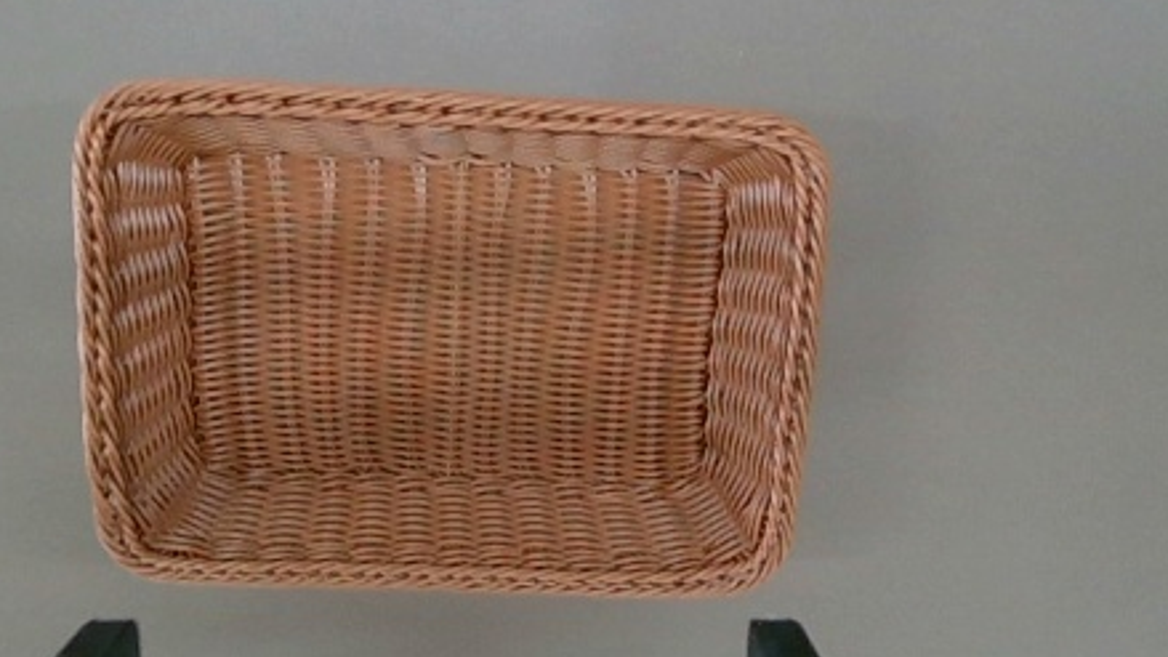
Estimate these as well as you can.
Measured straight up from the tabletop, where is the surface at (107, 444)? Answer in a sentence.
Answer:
Its height is 6 centimetres.
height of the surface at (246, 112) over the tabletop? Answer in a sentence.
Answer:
It's 6 centimetres up.
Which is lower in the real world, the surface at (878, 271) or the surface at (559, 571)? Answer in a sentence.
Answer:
It's the surface at (878, 271).
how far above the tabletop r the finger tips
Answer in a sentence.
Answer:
I'd estimate 38 centimetres.
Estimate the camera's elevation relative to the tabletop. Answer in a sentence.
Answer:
The camera is at 52 centimetres.
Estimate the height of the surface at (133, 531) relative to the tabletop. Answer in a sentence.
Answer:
Its height is 6 centimetres.
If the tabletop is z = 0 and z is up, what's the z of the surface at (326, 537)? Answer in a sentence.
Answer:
Its height is 4 centimetres.
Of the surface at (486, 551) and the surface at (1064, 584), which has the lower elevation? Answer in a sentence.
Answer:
It's the surface at (1064, 584).
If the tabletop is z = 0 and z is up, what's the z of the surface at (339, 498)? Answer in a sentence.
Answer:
Its height is 2 centimetres.
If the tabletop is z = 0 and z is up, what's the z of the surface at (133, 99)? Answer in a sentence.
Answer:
It's 6 centimetres up.
